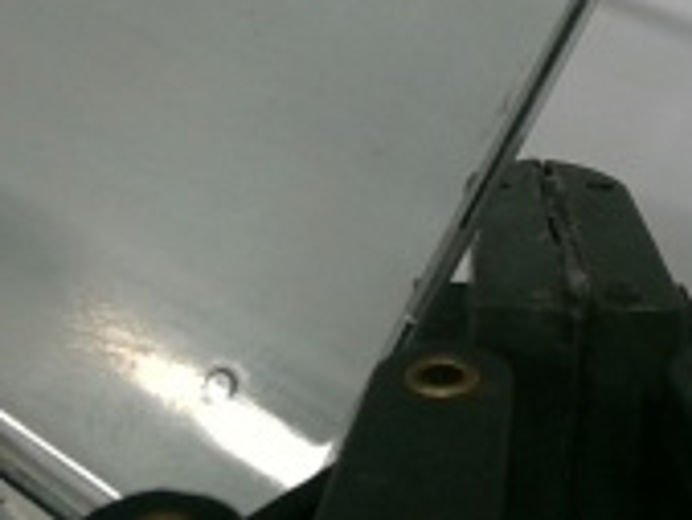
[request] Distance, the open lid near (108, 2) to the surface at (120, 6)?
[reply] Close to 0.1 inches.
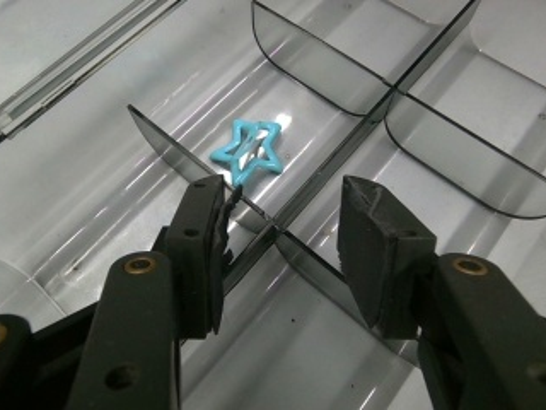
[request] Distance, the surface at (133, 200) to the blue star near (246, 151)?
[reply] Close to 1.7 inches.
